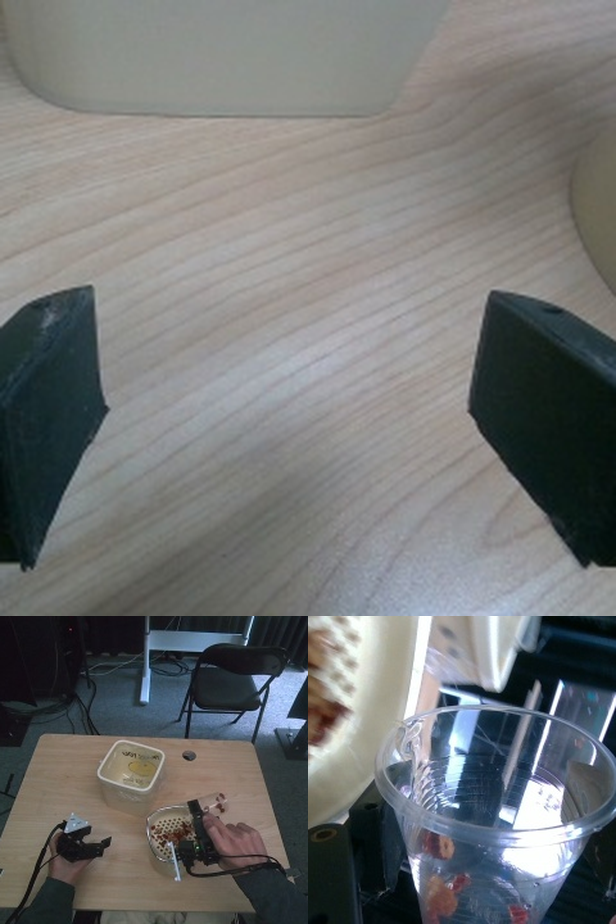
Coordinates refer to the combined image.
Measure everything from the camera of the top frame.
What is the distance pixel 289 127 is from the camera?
193 mm

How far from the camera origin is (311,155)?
0.618 ft

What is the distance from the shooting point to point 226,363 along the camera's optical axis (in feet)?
0.46

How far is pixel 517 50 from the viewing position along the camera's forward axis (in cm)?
26.5

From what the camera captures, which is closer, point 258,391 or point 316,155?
point 258,391

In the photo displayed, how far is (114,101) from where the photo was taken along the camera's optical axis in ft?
0.55

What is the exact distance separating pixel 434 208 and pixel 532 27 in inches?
5.95

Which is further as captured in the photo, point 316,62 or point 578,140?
point 578,140

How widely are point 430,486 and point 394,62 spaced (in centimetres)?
13.5

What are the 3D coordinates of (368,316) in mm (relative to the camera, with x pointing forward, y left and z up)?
(159, -16, -3)

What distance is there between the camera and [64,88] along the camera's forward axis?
0.533ft

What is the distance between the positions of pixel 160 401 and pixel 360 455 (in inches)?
1.96

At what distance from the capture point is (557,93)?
25.2 centimetres

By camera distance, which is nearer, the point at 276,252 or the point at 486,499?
the point at 486,499

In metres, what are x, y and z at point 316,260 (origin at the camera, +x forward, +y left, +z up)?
(0.165, -0.002, 0.014)

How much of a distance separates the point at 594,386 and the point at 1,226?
138mm

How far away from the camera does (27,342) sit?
0.07 m
